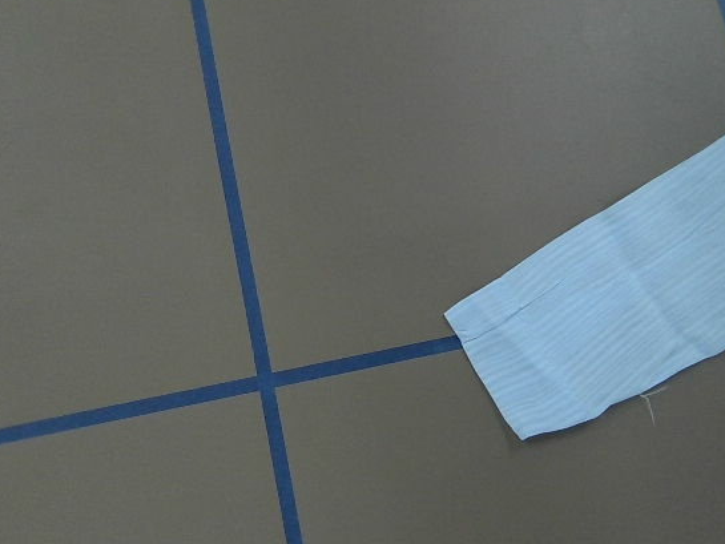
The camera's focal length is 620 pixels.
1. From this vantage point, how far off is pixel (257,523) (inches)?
15.5 inches
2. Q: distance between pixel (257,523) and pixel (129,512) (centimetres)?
8.1 centimetres
